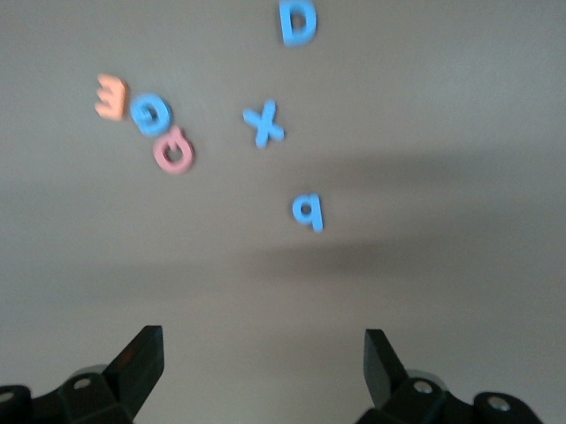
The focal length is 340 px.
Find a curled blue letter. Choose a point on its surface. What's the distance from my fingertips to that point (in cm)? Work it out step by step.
Where the fingertips would meet: pixel (264, 345), depth ≈ 16.4 cm
Curled blue letter: pixel (294, 37), depth ≈ 27.7 cm
Ahead = object depth − fingertip depth = 27.7 − 16.4 = 11.3 cm
Right of the fingertips ≈ 1.7 cm
Down from the fingertips ≈ -20.7 cm
Straight-line distance = √(ahead² + right² + down²) = √(11.3² + 1.7² + (-20.7)²) = 23.6 cm
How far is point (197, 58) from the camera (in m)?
0.29
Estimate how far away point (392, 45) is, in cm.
28.5
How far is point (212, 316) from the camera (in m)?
0.34
